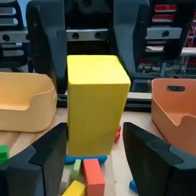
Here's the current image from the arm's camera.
Of the surface at (x=124, y=83) and the surface at (x=86, y=44), the shallower in depth is the surface at (x=124, y=83).
Comparing the yellow block located at (x=97, y=104) and the surface at (x=102, y=20), the more distant object is the surface at (x=102, y=20).
The image puts the surface at (x=194, y=82) at a depth of 577 mm.
Between the surface at (x=114, y=47) and the surface at (x=1, y=118), the one more in the foreground is the surface at (x=114, y=47).
The surface at (x=77, y=147) sits 111 mm from the camera.
